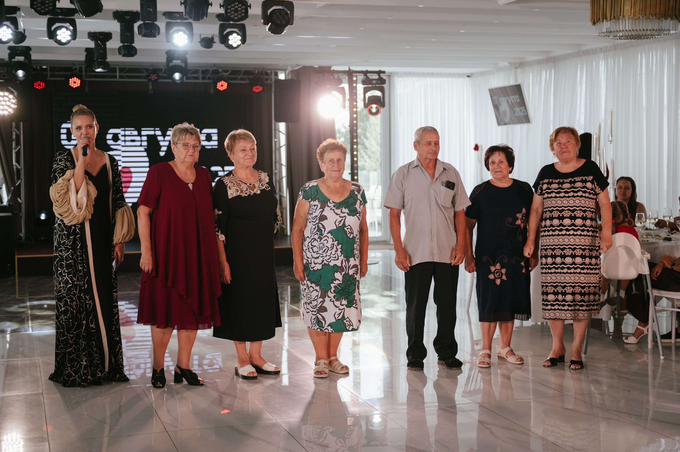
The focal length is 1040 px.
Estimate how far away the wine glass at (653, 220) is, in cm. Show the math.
Endpoints: (653, 209), (653, 229)
True size ≈ 17.6 cm
Size in the image = 229 - 209 = 20 px
Distance from the camera = focal length × true size / size in the image = 1040 × 17.6 / 20 = 915.2 cm
